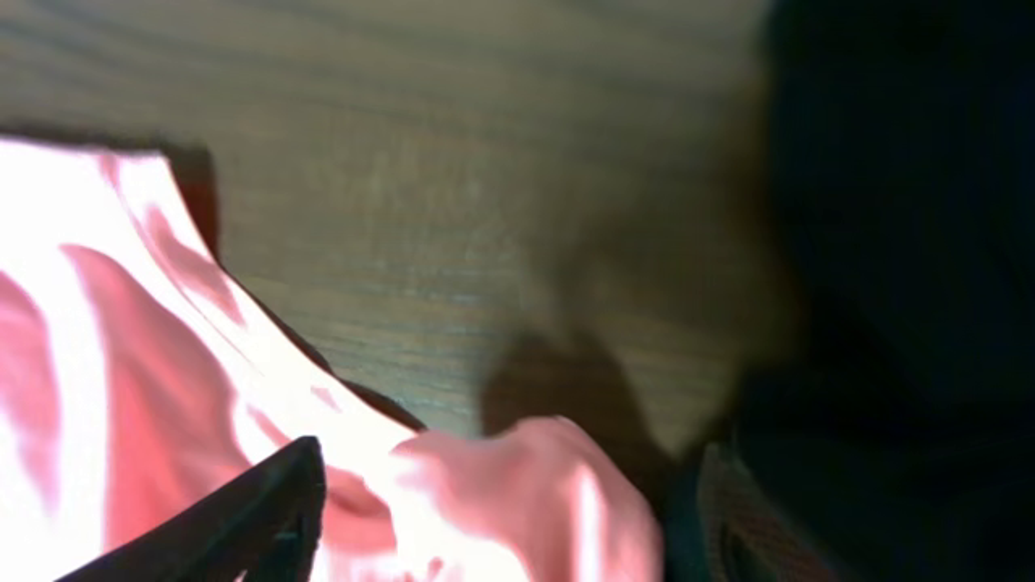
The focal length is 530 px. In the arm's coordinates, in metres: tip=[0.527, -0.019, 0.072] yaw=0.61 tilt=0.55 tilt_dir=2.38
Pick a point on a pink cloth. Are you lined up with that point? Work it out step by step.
Pink cloth: pixel (159, 385)
Going straight down, the gripper lands at: (539, 425)
Error right in the image ≈ -0.140 m
Error up in the image ≈ 0.009 m
Image right, in the arm's axes = (cos(yaw), sin(yaw)) = (cos(0.61), sin(0.61)) = (0.820, 0.573)
Image up, in the arm's axes = (-sin(yaw), cos(yaw)) = (-0.573, 0.820)
Move = error right * image right + error up * image up = -0.140 * (0.820, 0.573) + 0.009 * (-0.573, 0.820) = (-0.120, -0.073) m
Target = tip + move = (0.527, -0.019) + (-0.120, -0.073) = (0.407, -0.092) m
Distance to move = sqrt((-0.120)^2 + (-0.073)^2) = 0.140 m
Lined up (within 0.02 m)? 0.140 >= 0.02, so no
